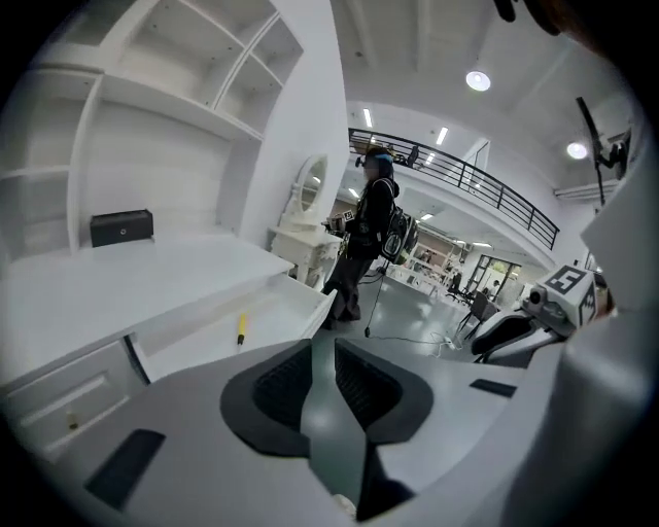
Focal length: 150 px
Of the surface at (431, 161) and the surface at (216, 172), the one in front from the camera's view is the surface at (216, 172).
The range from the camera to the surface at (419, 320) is 7.3 feet.
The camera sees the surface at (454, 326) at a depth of 7.7 feet.
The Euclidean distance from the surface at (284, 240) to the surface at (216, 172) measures 2.3 feet.
